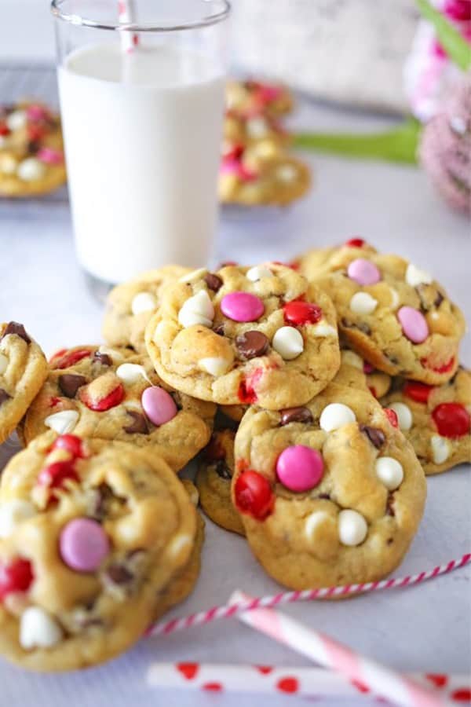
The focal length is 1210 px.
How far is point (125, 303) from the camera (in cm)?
44.2
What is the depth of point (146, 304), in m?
0.433
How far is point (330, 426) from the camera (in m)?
0.379
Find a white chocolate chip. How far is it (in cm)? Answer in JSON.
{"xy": [38, 629], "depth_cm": 32.4}
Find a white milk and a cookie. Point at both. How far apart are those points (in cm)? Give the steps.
White milk: at (141, 157), depth ≈ 46.9 cm
Cookie: at (327, 490), depth ≈ 36.8 cm
Offset across the image ≈ 13.4 cm
Depth offset = 46.9 − 36.8 = 10.1 cm
Total distance = √(offset across the image² + depth offset²) = √(13.4² + 10.1²) = 16.8 cm
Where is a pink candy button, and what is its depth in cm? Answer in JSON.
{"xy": [83, 544], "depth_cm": 32.9}
